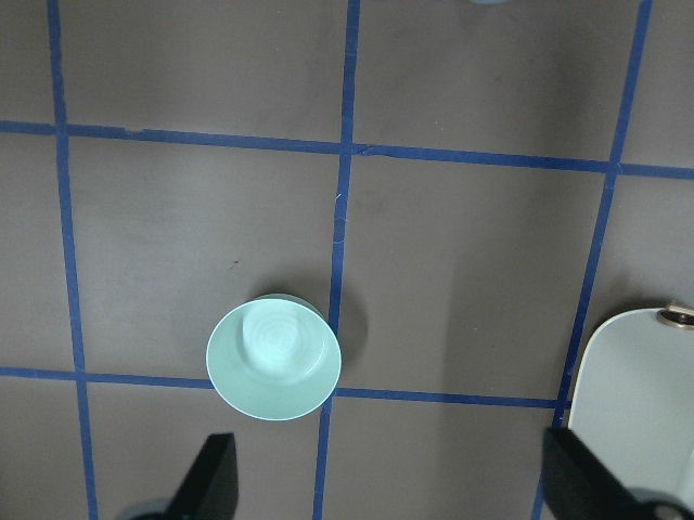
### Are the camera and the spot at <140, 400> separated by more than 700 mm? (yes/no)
No

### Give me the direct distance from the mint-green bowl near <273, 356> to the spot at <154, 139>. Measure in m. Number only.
0.226

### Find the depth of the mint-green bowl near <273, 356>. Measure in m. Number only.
0.486

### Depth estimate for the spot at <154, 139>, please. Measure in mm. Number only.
433

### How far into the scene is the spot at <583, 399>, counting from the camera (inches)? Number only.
19.5

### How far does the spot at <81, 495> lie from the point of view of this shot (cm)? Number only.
52.9

